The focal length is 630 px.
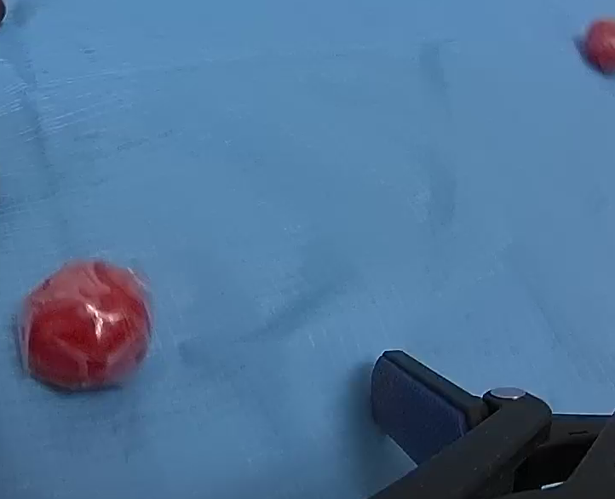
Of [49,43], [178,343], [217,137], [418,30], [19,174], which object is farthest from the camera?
[418,30]

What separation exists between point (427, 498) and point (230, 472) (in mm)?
77

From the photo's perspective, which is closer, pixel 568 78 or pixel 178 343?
pixel 178 343

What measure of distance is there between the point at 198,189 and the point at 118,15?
11.5 cm

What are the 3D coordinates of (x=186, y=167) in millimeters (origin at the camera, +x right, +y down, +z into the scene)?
(-39, -27, 202)

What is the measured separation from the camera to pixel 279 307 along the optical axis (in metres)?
0.17

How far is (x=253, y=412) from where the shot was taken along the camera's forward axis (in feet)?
0.49

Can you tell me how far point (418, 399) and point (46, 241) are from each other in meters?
0.11

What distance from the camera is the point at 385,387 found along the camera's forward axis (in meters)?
0.14

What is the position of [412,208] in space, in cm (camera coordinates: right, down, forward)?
(3.5, -1.3, 20.9)

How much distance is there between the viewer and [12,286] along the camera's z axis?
15.9cm

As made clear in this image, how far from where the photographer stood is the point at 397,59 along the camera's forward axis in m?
0.27

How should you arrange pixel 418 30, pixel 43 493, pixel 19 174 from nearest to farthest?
pixel 43 493, pixel 19 174, pixel 418 30

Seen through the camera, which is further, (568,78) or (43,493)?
(568,78)

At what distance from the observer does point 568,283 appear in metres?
0.20

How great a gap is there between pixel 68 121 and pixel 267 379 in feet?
0.38

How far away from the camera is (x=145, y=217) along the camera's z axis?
0.603 feet

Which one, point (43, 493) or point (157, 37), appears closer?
point (43, 493)

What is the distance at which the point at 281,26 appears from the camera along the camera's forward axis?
0.900 ft

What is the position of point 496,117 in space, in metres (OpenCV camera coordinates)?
(0.081, -0.054, 0.258)

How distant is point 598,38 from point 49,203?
11.79 inches

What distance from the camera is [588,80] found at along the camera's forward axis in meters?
0.30

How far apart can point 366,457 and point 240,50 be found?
175 mm
